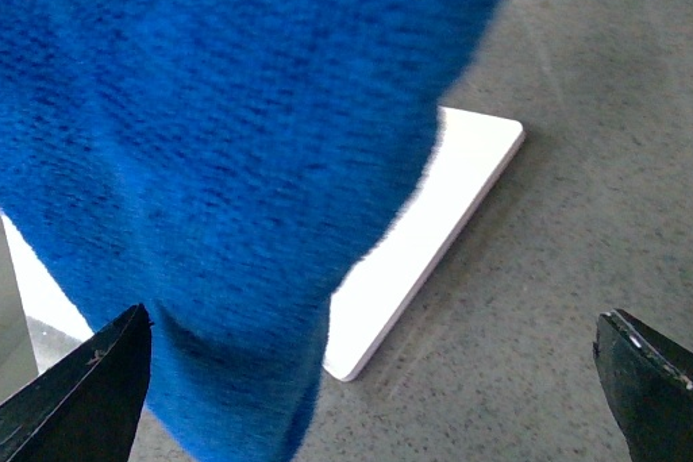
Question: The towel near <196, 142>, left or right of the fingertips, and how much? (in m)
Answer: Something like 0.024 metres to the left.

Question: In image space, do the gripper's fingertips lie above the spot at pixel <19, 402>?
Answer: Yes.

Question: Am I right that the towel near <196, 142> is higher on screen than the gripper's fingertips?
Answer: Yes.

